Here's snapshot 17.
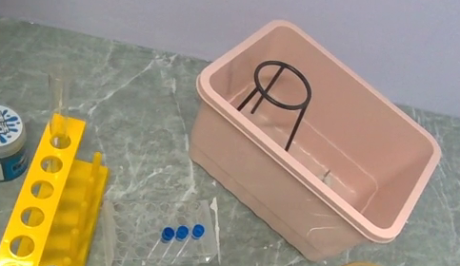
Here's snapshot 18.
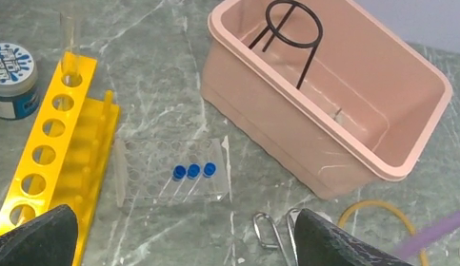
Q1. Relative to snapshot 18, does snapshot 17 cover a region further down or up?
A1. Up

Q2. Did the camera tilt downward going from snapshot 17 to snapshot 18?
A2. Yes

